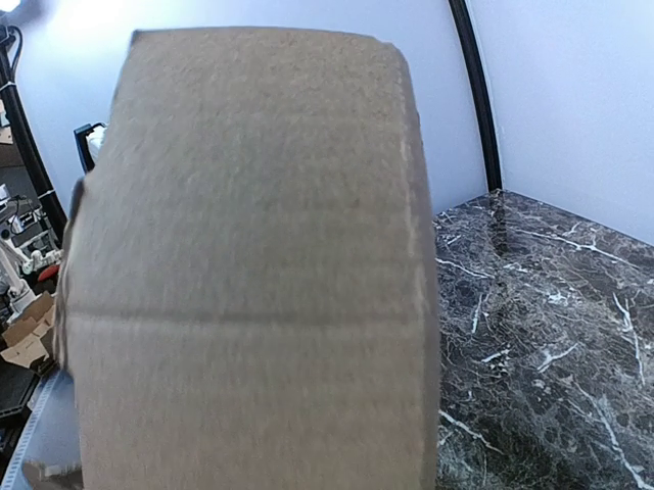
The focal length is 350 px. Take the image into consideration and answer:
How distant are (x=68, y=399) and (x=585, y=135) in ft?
3.734

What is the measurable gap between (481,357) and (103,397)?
437 mm

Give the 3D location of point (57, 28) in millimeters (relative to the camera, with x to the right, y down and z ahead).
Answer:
(-517, -435, 468)

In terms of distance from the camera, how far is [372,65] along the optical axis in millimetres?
54

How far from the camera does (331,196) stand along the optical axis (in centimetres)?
4.7

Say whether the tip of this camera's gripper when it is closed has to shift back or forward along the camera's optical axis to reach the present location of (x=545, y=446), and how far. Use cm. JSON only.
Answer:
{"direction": "forward", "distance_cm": 16.0}

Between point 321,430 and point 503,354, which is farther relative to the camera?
point 503,354

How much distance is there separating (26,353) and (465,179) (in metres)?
1.241

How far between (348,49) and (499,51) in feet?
2.706

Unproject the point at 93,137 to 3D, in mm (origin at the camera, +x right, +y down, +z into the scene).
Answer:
(-306, -149, 395)

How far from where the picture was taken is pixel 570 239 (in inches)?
20.62

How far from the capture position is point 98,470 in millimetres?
34

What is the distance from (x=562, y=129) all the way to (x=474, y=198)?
0.285 m

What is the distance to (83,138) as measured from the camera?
0.403m

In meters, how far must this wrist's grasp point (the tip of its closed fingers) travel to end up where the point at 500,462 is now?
0.289

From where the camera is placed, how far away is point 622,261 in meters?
0.418

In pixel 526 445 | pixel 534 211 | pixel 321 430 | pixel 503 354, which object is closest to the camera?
pixel 321 430

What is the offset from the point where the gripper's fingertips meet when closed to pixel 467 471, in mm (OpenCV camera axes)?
(144, 164, 174)

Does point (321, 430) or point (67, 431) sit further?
point (67, 431)

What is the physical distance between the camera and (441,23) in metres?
0.686

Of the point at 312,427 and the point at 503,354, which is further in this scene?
the point at 503,354

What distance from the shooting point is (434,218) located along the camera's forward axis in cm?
77.0

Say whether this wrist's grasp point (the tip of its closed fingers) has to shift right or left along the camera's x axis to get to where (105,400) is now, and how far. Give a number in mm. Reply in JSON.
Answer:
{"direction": "left", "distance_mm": 28}

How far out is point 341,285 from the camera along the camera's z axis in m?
0.045

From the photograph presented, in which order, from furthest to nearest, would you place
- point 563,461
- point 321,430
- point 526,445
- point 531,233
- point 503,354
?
point 531,233 > point 503,354 > point 526,445 > point 563,461 > point 321,430

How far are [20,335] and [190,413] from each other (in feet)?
3.768

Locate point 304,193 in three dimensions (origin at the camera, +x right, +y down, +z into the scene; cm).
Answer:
(-0.2, -0.7, 4.7)
